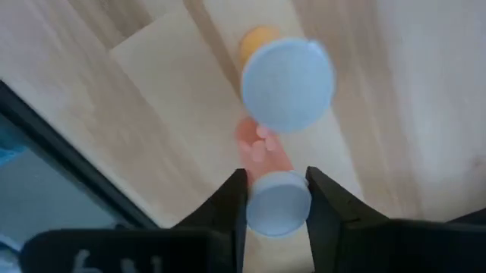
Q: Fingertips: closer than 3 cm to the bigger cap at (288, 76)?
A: No
